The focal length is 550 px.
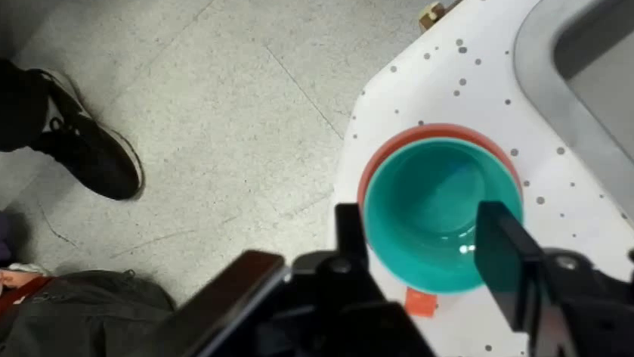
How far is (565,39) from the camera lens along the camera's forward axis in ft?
0.741

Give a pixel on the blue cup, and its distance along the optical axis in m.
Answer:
(427,204), 0.218 m

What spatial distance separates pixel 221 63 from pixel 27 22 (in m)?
0.342

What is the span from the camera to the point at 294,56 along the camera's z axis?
79.2cm

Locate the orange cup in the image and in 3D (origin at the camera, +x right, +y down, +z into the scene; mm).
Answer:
(397,141), at (30, -14, 205)

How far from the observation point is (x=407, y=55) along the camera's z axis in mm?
234

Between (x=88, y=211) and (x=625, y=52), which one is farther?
(x=88, y=211)

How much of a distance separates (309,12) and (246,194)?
0.912 ft

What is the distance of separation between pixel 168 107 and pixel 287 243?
0.276 metres

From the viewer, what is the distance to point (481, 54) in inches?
8.96

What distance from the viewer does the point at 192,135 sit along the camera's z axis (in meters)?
0.841

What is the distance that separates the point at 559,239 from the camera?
8.89 inches

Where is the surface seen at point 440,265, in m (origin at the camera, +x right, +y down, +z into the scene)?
(0.047, 0.033, 0.209)

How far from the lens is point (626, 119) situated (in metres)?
0.269

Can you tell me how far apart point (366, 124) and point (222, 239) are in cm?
63.1

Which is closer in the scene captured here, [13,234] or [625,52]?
[625,52]

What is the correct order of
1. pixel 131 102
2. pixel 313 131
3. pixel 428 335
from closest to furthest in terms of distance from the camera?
pixel 428 335, pixel 313 131, pixel 131 102

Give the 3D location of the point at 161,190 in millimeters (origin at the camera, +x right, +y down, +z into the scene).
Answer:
(-239, 19, 861)

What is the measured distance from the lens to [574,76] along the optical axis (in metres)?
0.275
